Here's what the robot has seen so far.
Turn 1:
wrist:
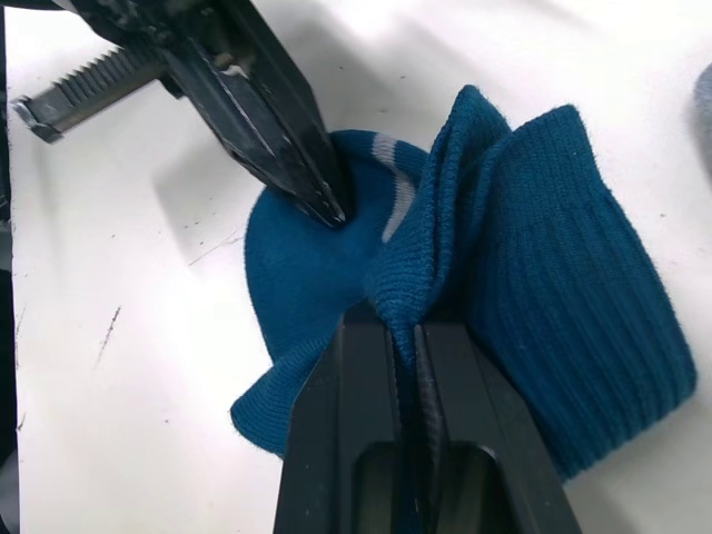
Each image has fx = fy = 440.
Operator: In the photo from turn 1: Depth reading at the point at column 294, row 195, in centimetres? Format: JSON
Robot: {"result_cm": 12.9}
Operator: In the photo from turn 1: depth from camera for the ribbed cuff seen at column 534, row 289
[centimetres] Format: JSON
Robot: {"result_cm": 7.6}
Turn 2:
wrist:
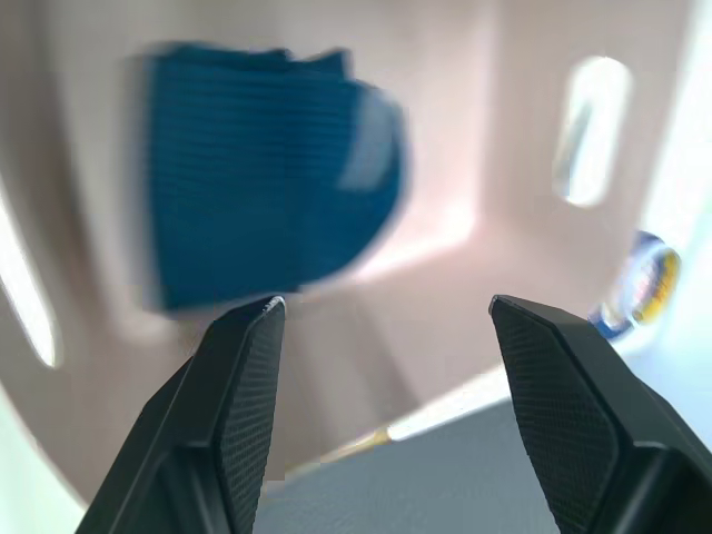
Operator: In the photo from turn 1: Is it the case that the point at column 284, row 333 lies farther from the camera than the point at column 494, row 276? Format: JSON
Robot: {"result": true}
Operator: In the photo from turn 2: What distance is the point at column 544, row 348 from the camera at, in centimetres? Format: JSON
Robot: {"result_cm": 7.7}
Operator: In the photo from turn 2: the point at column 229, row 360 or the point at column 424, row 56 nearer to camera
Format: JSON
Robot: {"result": "point at column 229, row 360"}
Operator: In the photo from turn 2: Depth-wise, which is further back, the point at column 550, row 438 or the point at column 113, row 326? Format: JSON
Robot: {"result": "point at column 113, row 326"}
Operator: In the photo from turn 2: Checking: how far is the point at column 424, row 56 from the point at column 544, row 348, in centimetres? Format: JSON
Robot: {"result_cm": 14.8}
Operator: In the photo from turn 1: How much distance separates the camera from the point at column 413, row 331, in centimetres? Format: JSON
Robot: {"result_cm": 7.6}
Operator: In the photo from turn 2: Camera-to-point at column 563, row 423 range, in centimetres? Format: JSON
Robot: {"result_cm": 7.2}
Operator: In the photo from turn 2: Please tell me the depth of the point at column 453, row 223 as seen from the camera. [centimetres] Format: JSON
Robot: {"result_cm": 23.2}
